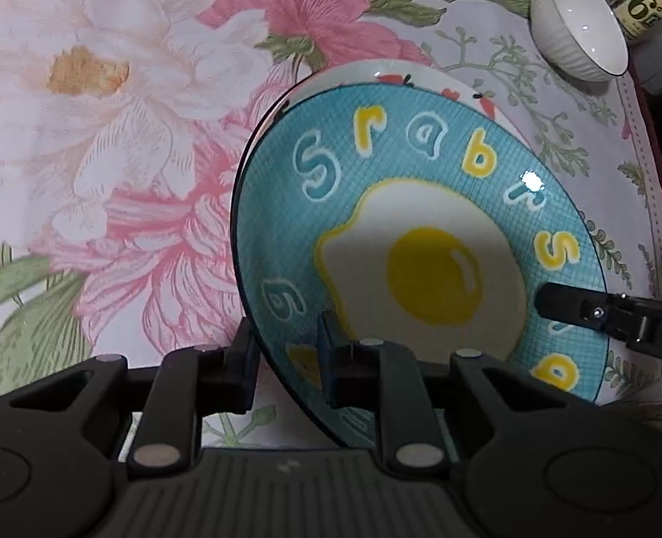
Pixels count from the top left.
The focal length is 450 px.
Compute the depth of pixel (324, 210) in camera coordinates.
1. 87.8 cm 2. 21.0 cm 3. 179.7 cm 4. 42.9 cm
2
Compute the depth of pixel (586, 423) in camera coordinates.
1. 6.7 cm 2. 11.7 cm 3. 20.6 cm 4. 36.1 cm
1
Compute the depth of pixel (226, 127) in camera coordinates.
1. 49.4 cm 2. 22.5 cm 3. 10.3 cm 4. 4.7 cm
2
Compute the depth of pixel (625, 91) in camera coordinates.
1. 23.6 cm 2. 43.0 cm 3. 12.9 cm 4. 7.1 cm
2
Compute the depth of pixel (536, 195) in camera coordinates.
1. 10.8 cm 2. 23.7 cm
2
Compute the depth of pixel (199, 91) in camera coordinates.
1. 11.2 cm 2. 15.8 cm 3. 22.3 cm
3
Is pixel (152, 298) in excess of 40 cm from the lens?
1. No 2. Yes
1
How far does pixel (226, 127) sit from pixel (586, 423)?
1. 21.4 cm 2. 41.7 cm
1
